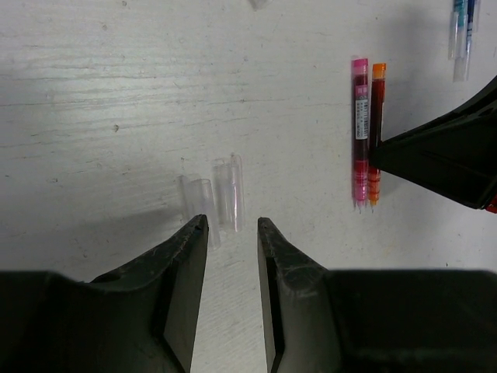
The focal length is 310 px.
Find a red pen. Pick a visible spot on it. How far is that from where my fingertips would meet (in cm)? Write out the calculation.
Where the fingertips would meet: at (231, 223), depth ≈ 14.9 cm
Red pen: at (359, 65), depth ≈ 22.3 cm
Forward = object depth − fingertip depth = 22.3 − 14.9 = 7.4 cm
Right of the fingertips ≈ 9.2 cm
Down from the fingertips ≈ -10.8 cm
Straight-line distance = √(forward² + right² + down²) = √(7.4² + 9.2² + (-10.8)²) = 16.0 cm
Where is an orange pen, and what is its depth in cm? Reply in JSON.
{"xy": [378, 67], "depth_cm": 22.5}
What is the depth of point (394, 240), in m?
0.32
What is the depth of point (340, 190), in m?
0.24
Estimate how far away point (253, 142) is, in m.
0.19
